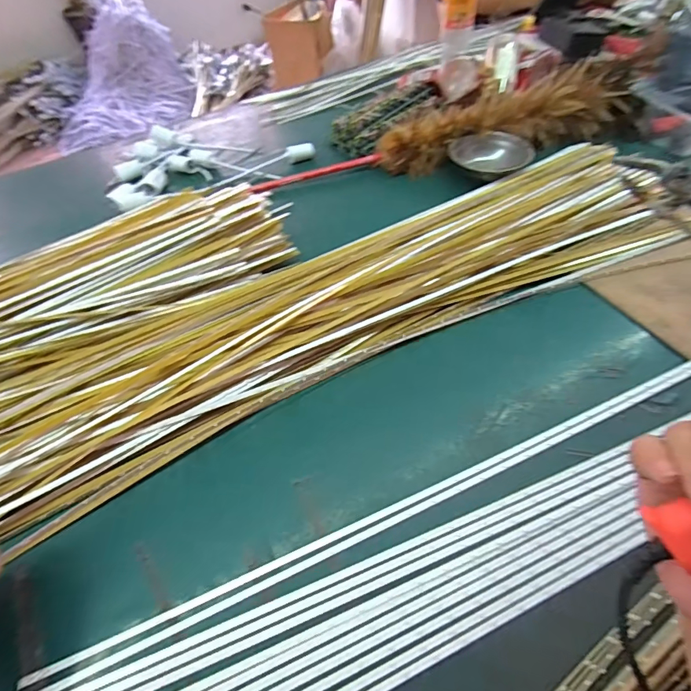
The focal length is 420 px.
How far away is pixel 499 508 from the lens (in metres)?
0.374

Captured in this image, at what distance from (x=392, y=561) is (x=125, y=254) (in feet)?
1.590

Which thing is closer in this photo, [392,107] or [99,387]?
[99,387]

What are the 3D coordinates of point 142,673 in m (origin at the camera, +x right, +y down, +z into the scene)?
(-0.156, 0.252, 0.325)

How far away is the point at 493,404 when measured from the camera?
1.457 ft

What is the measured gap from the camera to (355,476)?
16.48 inches

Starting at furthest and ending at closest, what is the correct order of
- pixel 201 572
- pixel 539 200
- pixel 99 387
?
1. pixel 539 200
2. pixel 99 387
3. pixel 201 572

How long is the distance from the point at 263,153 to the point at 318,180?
19.1 cm

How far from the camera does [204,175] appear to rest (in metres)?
0.784

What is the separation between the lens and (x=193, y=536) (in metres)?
0.388

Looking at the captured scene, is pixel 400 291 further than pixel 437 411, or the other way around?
pixel 400 291

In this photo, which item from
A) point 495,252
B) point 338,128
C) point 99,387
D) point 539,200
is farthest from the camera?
point 338,128

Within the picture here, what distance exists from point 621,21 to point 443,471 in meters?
1.357

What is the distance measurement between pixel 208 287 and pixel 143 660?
0.399m

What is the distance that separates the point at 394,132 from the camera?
71.9cm

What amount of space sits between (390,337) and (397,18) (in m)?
2.574

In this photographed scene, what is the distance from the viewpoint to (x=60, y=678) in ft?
1.073

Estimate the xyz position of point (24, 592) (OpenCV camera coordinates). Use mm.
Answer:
(-270, 208, 357)

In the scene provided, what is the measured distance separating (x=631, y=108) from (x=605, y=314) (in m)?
0.456

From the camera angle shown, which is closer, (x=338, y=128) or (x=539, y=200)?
(x=539, y=200)

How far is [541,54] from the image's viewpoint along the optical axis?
31.23 inches

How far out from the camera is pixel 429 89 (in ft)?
2.681

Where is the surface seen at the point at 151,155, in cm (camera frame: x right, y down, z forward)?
(-37.1, -36.2, 81.1)
